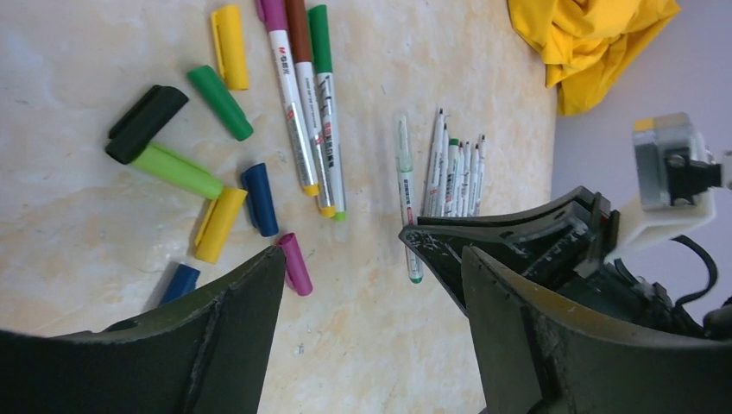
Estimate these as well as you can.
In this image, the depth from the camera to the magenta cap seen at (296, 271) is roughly 23.2 centimetres.
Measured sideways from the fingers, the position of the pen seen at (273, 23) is 5.6 centimetres to the left.
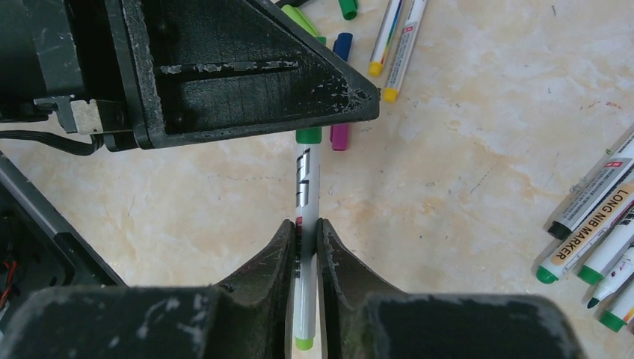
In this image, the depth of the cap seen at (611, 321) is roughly 17.8 centimetres.
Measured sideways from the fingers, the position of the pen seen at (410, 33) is 7.1 centimetres to the right.
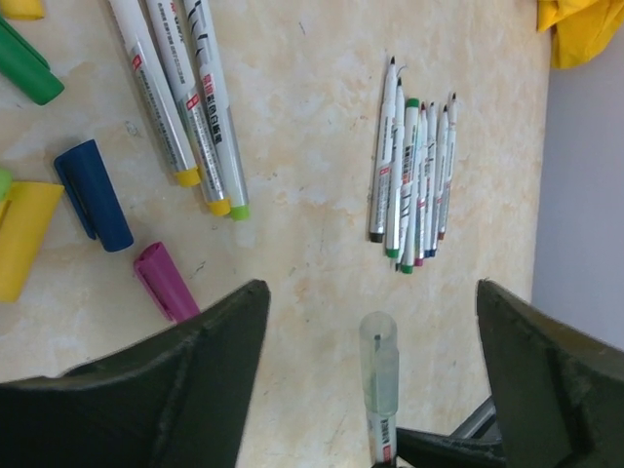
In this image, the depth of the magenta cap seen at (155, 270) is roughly 17.5 centimetres.
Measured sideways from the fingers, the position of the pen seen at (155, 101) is 8.7 centimetres to the left.
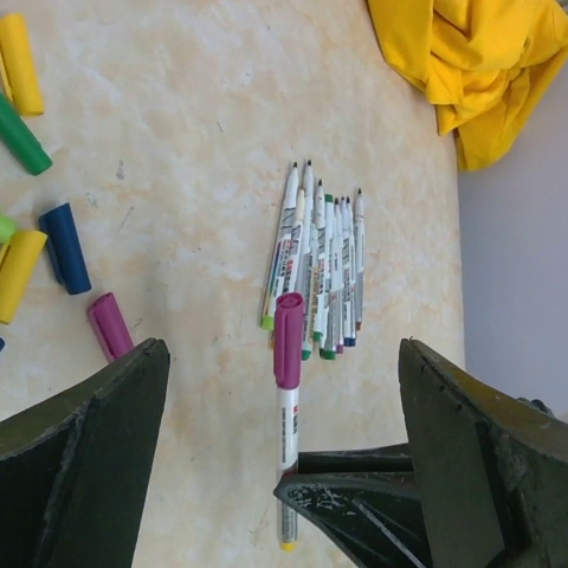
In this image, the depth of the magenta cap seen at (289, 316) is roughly 21.0 centimetres.
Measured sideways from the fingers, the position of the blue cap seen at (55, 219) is 10.2 centimetres to the left.
